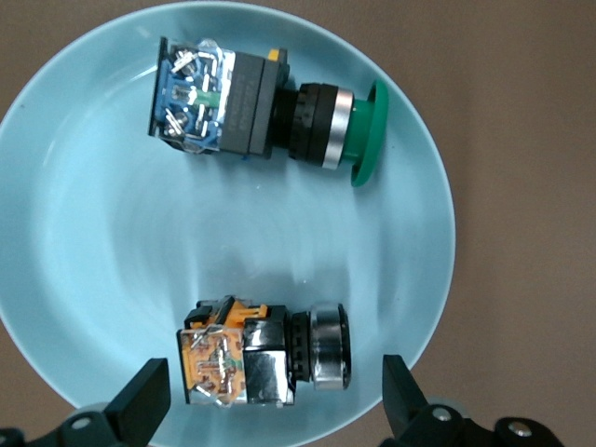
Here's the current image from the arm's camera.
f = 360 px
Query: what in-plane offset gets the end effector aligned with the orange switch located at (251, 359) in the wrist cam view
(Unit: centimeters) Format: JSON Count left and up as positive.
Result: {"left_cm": 0.9, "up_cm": 1.4}
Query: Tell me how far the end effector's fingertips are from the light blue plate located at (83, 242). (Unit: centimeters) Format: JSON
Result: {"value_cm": 10.2}
